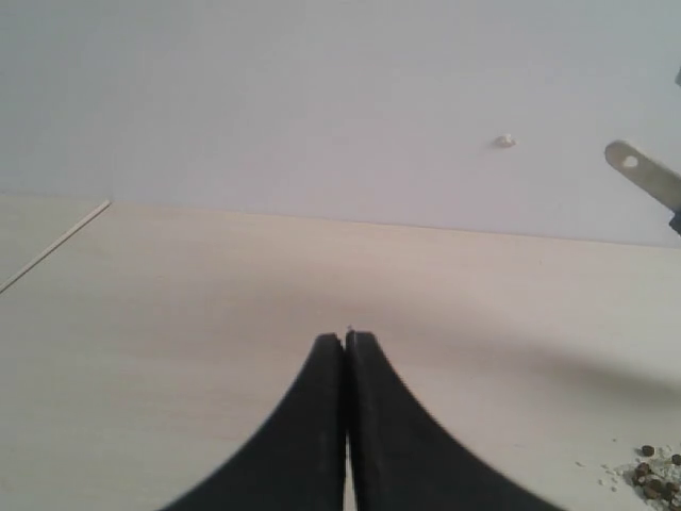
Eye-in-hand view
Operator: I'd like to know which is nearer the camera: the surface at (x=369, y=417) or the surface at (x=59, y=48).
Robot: The surface at (x=369, y=417).
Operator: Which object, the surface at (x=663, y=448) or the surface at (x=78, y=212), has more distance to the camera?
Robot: The surface at (x=78, y=212).
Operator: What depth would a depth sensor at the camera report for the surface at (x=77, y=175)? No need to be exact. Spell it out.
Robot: Seventy-one centimetres.
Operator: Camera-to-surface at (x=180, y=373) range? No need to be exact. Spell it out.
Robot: Forty-three centimetres.
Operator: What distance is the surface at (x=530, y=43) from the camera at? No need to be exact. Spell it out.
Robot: Fifty-seven centimetres.
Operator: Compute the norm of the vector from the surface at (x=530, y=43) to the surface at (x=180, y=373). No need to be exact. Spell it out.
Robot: Forty-nine centimetres.
